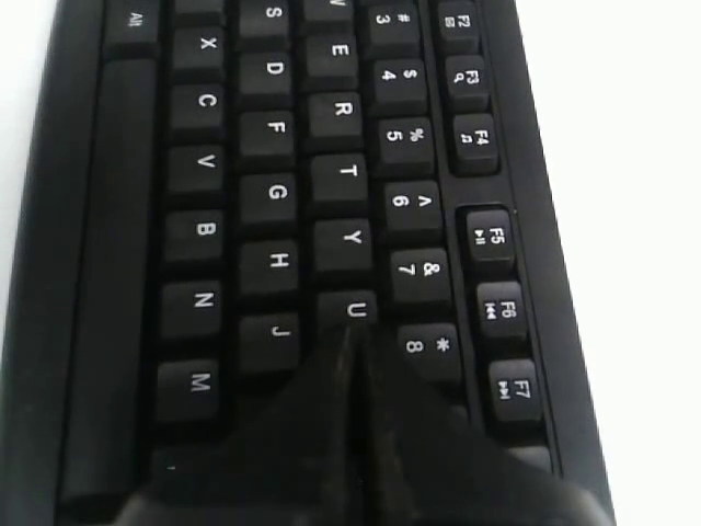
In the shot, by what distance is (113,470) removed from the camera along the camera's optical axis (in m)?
0.12

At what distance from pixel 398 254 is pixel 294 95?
55 mm

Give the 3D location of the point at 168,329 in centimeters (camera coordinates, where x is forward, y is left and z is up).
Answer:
(13.0, 4.4, -2.1)

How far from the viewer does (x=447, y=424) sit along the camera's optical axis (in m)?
0.07

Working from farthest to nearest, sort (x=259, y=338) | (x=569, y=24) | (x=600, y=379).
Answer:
(x=569, y=24) > (x=600, y=379) > (x=259, y=338)

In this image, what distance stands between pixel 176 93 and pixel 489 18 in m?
0.09

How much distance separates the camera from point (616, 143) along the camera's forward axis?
0.567 feet

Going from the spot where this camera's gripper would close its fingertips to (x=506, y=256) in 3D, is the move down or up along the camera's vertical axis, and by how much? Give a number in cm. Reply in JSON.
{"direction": "up", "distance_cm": 3.0}

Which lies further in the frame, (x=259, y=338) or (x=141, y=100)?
(x=141, y=100)

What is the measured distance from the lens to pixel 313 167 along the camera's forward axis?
0.470ft

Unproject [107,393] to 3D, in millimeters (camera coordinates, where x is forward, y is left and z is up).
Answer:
(127, 56, -36)

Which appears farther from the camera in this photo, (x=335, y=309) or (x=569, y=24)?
(x=569, y=24)

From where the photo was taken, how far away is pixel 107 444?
123 millimetres

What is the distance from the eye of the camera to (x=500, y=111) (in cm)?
15.2

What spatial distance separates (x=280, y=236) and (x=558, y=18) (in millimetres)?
125

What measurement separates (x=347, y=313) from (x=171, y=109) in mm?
75

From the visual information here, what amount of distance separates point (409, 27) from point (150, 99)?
0.250ft

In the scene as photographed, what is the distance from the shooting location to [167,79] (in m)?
0.15

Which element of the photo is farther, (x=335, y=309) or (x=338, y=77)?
(x=338, y=77)

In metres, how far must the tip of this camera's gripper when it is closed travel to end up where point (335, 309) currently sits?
0.02

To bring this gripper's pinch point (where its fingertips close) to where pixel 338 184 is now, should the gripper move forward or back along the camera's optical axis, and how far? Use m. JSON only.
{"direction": "forward", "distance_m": 0.022}

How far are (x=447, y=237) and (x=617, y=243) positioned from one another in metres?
0.06

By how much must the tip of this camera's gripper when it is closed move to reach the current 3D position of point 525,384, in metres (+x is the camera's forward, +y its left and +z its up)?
(0.006, -0.039, 0.000)

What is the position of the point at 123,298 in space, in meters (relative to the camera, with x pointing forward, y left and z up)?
(0.134, 0.056, -0.014)

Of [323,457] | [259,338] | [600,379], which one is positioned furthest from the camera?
[600,379]

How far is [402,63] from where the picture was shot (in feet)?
0.51

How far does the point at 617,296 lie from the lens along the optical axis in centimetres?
15.8
